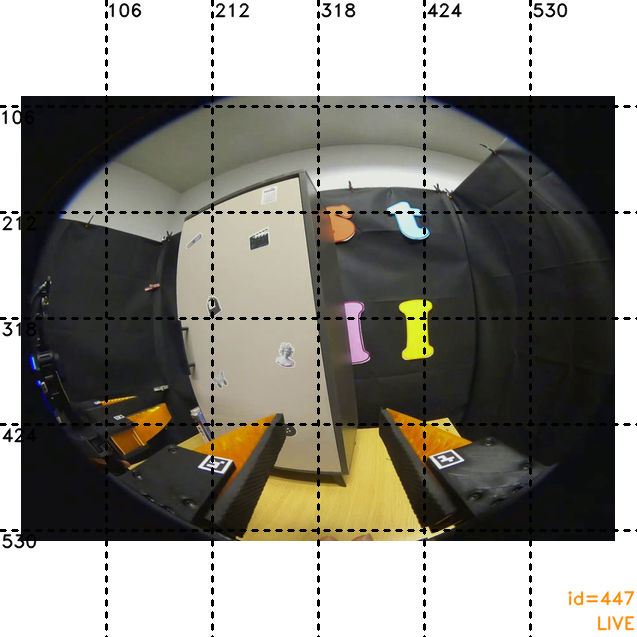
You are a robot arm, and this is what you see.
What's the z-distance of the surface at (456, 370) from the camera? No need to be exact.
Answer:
approximately 30 inches
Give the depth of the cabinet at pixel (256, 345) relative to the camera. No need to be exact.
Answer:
approximately 15 inches
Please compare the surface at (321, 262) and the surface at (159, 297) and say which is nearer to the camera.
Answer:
the surface at (321, 262)
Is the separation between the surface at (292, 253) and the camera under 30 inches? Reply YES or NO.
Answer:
YES
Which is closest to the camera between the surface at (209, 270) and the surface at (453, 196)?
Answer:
the surface at (209, 270)
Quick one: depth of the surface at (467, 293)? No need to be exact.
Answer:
approximately 30 inches
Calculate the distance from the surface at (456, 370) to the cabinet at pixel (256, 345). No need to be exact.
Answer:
approximately 36 inches
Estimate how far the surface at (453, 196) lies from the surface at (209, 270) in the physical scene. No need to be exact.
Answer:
approximately 49 inches
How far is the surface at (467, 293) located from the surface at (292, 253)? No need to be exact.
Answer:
approximately 34 inches
